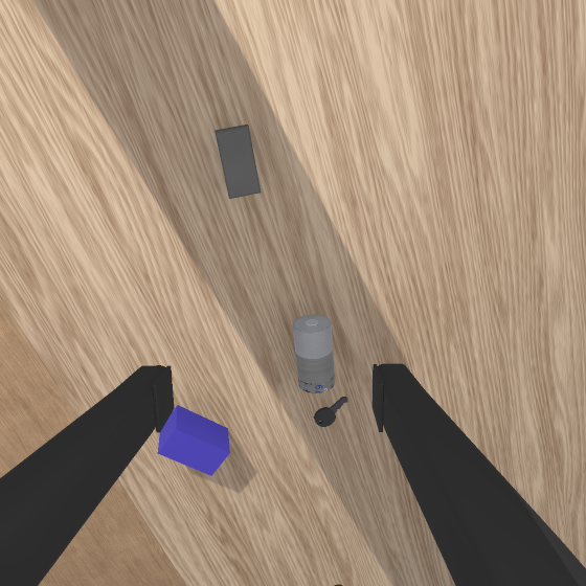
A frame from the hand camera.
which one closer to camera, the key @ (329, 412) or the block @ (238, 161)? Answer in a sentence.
The block is closest.
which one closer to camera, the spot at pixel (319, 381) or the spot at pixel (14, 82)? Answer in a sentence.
The spot at pixel (14, 82) is closest.
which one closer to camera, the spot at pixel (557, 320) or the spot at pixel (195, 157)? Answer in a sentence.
The spot at pixel (195, 157) is closest.
